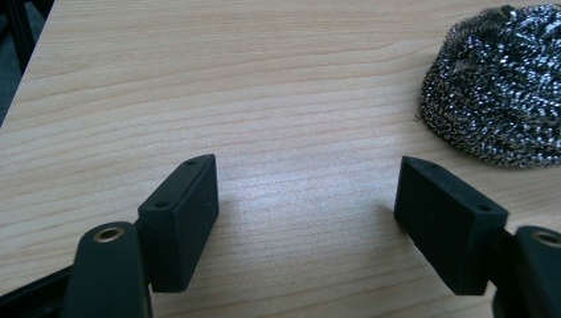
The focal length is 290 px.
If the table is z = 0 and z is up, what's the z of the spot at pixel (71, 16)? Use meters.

0.000

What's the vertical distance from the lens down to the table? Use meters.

0.102

